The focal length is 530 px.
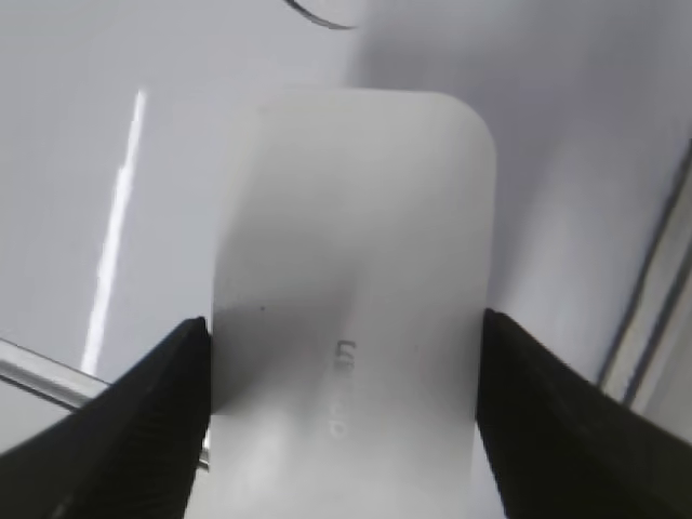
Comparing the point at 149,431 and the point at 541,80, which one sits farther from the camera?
the point at 541,80

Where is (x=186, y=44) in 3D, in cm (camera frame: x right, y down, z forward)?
(-6.5, -7.8, 21.3)

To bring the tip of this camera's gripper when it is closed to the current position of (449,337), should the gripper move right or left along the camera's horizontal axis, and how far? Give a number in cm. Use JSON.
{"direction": "right", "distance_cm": 2.2}

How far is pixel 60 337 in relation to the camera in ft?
0.83

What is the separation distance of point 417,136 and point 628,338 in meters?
0.14

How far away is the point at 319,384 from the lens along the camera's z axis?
10.9 centimetres

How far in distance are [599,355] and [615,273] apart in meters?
0.03

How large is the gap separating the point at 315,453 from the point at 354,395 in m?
0.01

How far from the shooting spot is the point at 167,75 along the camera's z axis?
21.8cm

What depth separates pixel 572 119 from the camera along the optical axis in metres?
0.19

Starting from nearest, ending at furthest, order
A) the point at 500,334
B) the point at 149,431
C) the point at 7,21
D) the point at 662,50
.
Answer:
the point at 149,431 < the point at 500,334 < the point at 662,50 < the point at 7,21

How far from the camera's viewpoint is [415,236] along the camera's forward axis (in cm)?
10.9

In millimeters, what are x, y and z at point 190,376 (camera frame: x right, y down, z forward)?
(-29, 25, 98)

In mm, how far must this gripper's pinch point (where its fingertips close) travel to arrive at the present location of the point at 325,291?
19

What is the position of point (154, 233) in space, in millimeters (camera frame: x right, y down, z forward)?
(-85, -3, 233)

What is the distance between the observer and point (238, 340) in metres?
0.11

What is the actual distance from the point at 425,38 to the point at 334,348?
5.20 inches

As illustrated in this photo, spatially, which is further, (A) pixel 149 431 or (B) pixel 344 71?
(B) pixel 344 71

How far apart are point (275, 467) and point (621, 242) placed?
0.15 metres

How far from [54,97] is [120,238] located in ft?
0.22

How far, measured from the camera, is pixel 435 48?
0.19m

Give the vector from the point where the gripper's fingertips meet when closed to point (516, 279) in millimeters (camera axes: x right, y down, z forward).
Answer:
(65, -10, 82)

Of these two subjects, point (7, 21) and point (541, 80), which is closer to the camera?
point (541, 80)

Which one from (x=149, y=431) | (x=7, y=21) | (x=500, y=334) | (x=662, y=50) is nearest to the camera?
(x=149, y=431)

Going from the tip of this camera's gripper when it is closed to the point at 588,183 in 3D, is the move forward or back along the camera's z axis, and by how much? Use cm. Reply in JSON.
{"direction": "forward", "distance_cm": 7.0}

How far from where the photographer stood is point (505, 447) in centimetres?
10.2

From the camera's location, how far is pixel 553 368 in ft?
0.31
